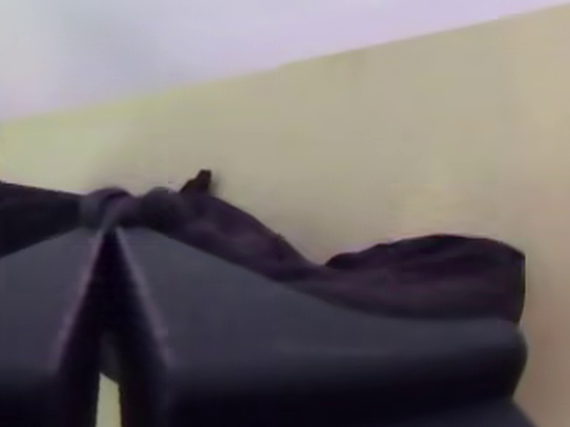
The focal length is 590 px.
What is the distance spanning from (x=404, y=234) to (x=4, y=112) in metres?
0.978

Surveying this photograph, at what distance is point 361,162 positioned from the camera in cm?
46.2

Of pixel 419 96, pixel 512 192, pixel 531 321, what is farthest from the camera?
pixel 419 96

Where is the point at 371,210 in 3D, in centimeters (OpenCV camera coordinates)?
(6.5, -0.1, 44.0)

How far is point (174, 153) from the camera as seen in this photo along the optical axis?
1.908ft

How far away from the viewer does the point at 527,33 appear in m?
0.422

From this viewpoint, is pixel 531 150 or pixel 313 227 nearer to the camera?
pixel 531 150

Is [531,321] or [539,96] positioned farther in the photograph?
[539,96]

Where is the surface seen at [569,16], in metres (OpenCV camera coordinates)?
(0.230, -0.134, 0.405)

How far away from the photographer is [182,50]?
76.8 cm

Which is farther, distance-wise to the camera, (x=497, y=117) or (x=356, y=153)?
(x=356, y=153)

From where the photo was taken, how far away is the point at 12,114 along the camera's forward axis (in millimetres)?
1103

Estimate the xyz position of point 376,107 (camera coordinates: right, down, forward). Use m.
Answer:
(0.076, -0.083, 0.474)

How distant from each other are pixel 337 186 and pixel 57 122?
0.440m

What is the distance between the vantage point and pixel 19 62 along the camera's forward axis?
0.894 m

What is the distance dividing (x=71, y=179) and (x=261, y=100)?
26.0 centimetres

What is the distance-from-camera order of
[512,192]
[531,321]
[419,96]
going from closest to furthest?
1. [531,321]
2. [512,192]
3. [419,96]

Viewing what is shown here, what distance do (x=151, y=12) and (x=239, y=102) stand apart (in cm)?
23.6

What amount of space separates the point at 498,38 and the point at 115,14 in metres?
0.506

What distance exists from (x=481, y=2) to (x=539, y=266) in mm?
330

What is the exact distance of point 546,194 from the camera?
371 millimetres

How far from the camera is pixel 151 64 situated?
81.4cm

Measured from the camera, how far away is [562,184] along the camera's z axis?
1.206 feet
